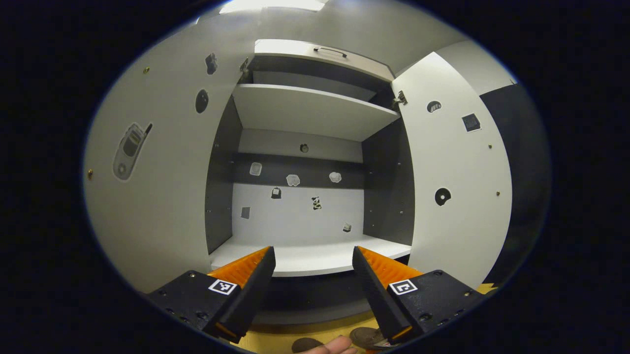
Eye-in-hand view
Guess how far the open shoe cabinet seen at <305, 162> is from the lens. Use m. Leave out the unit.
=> 0.540
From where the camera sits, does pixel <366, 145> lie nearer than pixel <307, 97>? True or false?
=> False
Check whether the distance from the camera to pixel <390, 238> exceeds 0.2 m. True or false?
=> True
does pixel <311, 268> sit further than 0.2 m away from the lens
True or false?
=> True
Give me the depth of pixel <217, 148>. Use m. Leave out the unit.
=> 0.295
